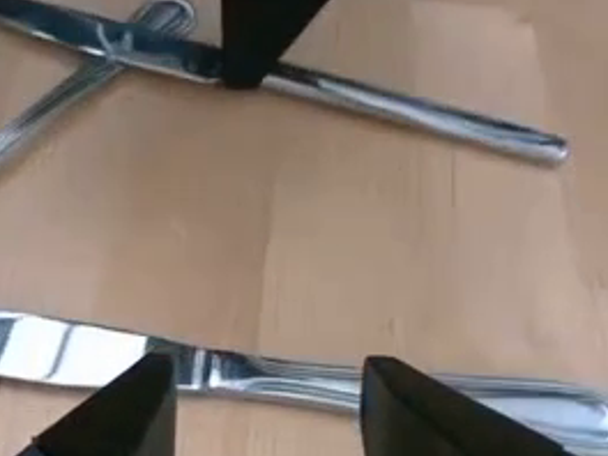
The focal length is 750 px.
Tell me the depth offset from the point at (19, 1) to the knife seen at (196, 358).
approximately -7.3 cm

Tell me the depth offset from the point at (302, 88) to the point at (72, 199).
approximately -4.3 cm

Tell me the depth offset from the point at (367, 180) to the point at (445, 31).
approximately 5.3 cm

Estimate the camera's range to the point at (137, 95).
approximately 25.4 cm

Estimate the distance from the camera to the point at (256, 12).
approximately 24.0 cm

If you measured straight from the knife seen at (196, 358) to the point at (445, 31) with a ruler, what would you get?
approximately 17.3 cm

